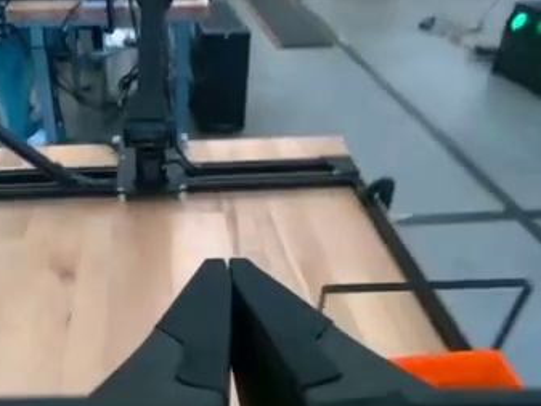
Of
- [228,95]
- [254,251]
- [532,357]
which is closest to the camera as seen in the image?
[254,251]

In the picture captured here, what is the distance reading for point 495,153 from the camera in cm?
273.4

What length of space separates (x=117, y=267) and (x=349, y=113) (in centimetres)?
236.8

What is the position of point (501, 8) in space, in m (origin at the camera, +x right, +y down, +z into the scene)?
(1.817, -1.561, 4.467)

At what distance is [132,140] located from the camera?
874mm

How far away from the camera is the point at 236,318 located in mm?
85

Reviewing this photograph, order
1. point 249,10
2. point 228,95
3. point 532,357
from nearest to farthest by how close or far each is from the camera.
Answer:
point 532,357 < point 228,95 < point 249,10

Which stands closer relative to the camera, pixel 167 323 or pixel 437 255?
pixel 167 323

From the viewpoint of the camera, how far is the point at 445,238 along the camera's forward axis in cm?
215.1

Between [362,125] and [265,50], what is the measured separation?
44.59 inches

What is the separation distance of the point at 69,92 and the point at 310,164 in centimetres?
194.3

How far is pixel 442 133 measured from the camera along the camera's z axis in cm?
285.7

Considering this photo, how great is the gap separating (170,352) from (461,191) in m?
2.507

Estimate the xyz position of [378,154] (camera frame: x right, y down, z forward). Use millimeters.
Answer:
(503, -234, 2619)

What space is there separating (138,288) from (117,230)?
14.1 cm

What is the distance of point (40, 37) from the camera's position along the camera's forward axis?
1.927 m

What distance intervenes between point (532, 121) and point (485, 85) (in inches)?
17.69

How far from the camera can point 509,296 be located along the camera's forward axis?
194.1 cm

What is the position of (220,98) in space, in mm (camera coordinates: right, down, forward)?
(-268, -545, 2678)

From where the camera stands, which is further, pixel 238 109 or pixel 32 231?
pixel 238 109

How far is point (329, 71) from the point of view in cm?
340.6

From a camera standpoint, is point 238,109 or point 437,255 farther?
point 238,109

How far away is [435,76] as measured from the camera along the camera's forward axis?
11.338 feet
